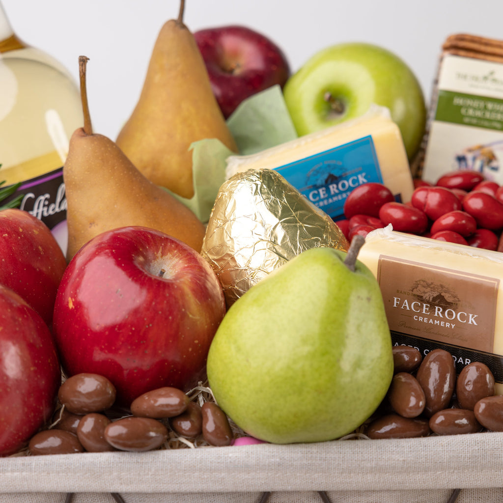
Of the green pear seen at (304,349) and the brown bosc pear seen at (116,191), nearest the camera position is the green pear.
As far as I can tell, the block of cheese seen at (338,161) is 0.441m from the camera.
The camera is separated from the red apple seen at (138,312) by 0.321m.
Of point (428,270) and point (485,154), the shallower in depth is point (428,270).
From where the picture was taken, point (483,73) is about 0.491m away.
The distance from the camera to point (302,88) comes out to 0.534m.
